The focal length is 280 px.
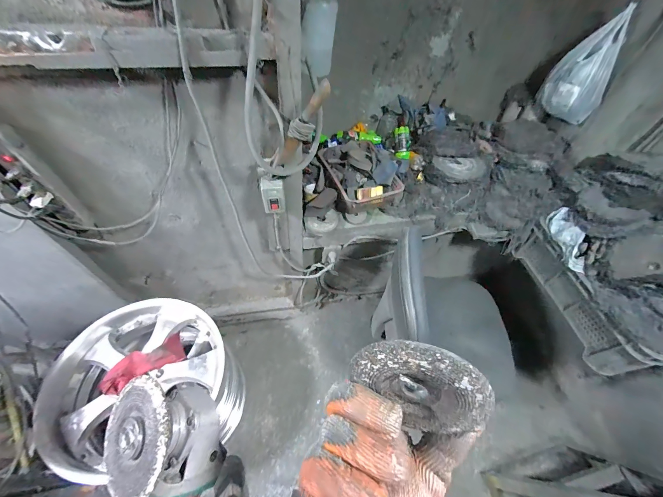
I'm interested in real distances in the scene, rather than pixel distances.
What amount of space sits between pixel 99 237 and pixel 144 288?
0.32 m

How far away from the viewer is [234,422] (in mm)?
1115

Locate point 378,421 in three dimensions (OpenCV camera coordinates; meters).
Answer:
(0.030, 0.111, 0.180)

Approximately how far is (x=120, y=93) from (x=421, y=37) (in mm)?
922

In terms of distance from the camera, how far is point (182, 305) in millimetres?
1016

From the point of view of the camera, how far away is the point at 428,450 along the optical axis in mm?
208

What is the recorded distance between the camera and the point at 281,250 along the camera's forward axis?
1031mm

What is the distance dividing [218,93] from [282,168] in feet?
0.71

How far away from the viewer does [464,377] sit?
0.555 ft

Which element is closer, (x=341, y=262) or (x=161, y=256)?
(x=161, y=256)

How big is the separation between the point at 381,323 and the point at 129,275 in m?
0.93

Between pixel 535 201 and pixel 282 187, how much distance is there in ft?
2.85

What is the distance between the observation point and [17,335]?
78.4 cm

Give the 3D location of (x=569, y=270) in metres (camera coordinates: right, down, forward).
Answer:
(0.734, 0.066, 0.863)

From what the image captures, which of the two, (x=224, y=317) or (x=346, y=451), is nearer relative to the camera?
(x=346, y=451)

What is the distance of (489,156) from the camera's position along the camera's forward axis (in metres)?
1.02

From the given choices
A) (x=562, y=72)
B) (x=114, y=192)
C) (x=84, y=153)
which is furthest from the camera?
(x=562, y=72)

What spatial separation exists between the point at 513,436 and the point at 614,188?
94.7 cm

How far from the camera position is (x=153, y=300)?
995 millimetres

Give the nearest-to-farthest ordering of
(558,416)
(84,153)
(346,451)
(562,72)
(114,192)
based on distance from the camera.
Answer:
(346,451) → (84,153) → (114,192) → (562,72) → (558,416)

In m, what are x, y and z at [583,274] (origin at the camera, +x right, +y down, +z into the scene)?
(0.760, 0.079, 0.847)

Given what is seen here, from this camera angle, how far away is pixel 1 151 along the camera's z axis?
1.936 ft

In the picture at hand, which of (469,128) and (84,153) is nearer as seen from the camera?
(84,153)
